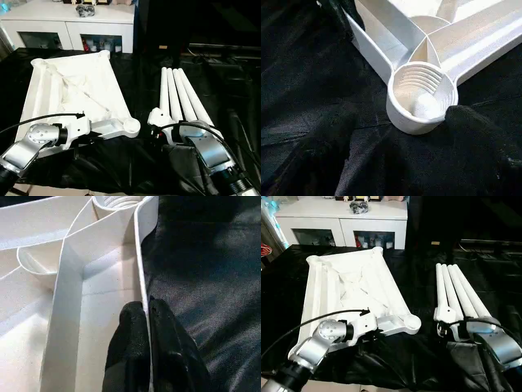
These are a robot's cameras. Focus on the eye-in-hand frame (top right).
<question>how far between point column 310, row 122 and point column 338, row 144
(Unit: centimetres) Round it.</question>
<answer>approximately 8 cm</answer>
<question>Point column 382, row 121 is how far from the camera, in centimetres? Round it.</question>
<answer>approximately 15 cm</answer>
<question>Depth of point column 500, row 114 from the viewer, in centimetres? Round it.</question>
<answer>approximately 16 cm</answer>
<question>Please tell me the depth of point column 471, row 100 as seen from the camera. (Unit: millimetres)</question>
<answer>approximately 167 mm</answer>
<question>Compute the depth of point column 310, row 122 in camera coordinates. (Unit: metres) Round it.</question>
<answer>approximately 0.14 m</answer>
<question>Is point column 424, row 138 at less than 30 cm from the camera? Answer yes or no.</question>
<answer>yes</answer>
